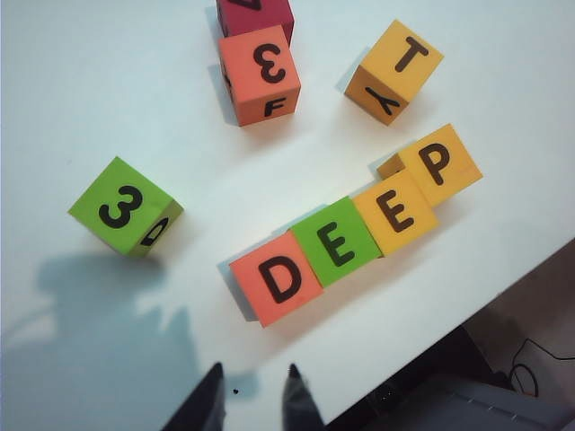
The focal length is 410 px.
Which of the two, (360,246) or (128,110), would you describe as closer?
(360,246)

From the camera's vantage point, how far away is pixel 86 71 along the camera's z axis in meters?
0.341

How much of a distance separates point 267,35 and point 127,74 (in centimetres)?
12.6

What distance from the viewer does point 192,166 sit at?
1.117 feet

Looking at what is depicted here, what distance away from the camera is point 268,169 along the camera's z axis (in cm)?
34.8

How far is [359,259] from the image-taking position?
0.296 metres

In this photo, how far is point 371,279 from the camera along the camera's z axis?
345 millimetres

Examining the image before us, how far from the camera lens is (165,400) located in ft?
1.026

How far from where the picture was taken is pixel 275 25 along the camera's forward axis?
1.027 ft

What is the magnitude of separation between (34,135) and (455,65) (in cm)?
37.0

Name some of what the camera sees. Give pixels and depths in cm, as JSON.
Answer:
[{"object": "dark red block", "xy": [256, 14], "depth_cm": 31.2}, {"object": "loose green block", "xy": [127, 206], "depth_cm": 28.0}]

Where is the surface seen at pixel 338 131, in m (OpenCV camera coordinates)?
(0.038, -0.075, 0.361)

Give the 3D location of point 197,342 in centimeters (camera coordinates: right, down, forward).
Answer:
(-7.7, 9.9, 32.1)

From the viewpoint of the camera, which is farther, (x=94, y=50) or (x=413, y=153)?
(x=94, y=50)

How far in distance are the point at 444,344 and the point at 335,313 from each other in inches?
28.69

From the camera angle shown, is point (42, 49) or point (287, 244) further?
point (42, 49)

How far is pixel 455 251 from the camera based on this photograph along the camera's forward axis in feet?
1.173

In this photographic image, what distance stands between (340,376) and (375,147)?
19.7 centimetres
